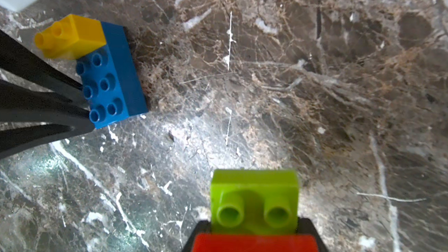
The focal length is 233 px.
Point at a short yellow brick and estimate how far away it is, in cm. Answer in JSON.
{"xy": [74, 36], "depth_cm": 14.1}
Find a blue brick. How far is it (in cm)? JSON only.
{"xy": [114, 76], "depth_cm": 15.9}
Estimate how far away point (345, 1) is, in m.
0.133
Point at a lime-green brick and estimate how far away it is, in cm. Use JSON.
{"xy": [253, 187], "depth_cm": 8.2}
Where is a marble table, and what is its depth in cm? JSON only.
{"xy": [354, 73], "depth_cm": 13.5}
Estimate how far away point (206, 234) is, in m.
0.068
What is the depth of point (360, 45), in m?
0.132
